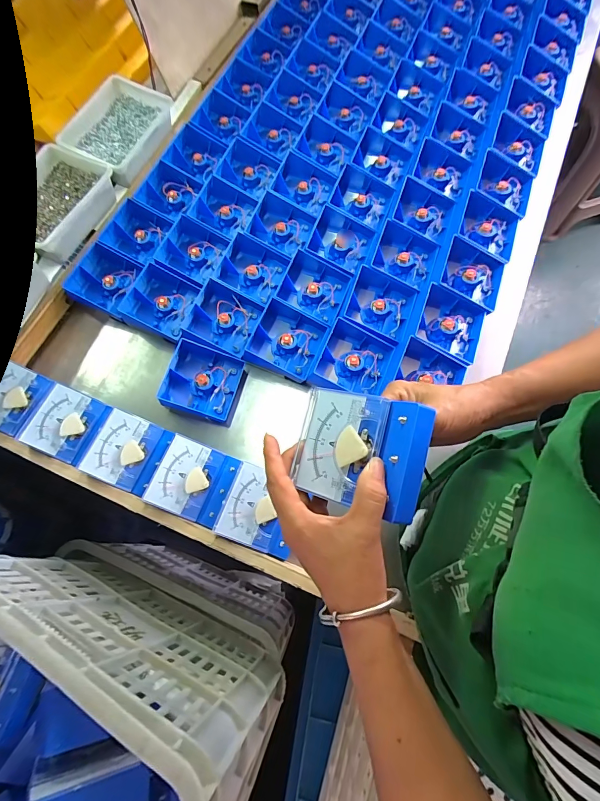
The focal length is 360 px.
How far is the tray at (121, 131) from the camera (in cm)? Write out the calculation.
Edge pixels: (170, 98), (112, 181)
True span: about 17.0 cm
Span in pixels = sqrt((170 - 112)^2 + (181 - 98)^2) = 101 px
Depth = focal length * true span / span in pixels = 360 * 17.0 / 101 = 60.6 cm
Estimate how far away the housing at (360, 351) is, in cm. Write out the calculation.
Edge pixels: (326, 344), (393, 377)
True span: about 10.5 cm
Span in pixels = sqrt((393 - 326)^2 + (377 - 344)^2) = 75 px
Depth = focal length * true span / span in pixels = 360 * 10.5 / 75 = 50.4 cm
